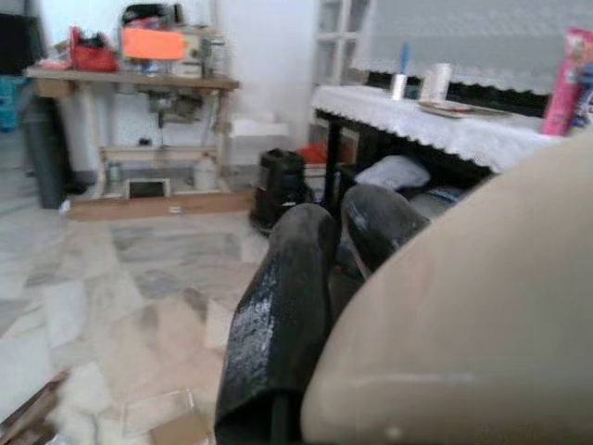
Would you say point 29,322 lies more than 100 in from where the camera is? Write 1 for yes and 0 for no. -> 0
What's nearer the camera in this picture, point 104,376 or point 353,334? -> point 353,334
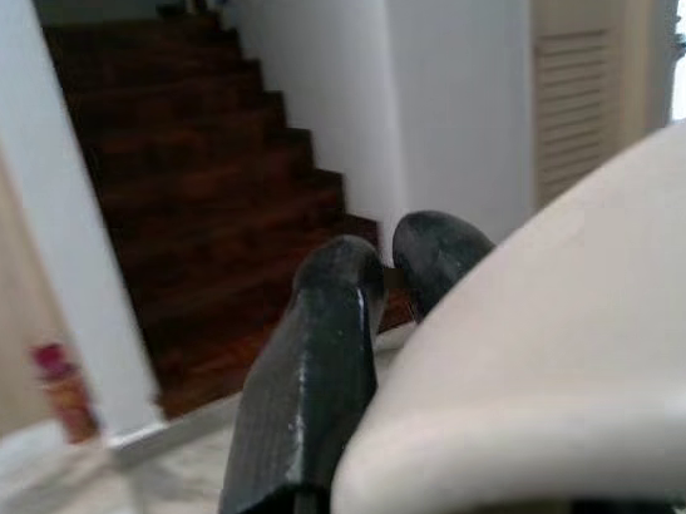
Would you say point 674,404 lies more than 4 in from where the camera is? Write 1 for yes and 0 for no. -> 0
